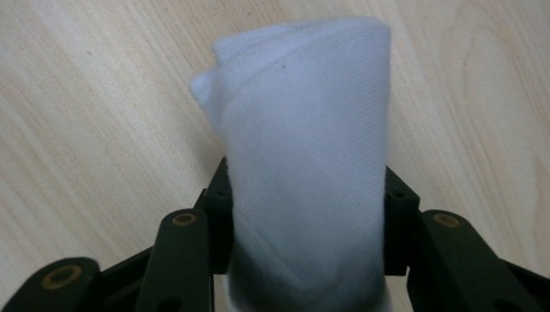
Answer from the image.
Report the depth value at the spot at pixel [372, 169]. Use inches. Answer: 3.1 inches.
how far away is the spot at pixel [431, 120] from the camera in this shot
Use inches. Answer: 4.9 inches.
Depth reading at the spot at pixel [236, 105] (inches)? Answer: 3.0 inches.
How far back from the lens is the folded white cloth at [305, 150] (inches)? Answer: 2.9 inches.
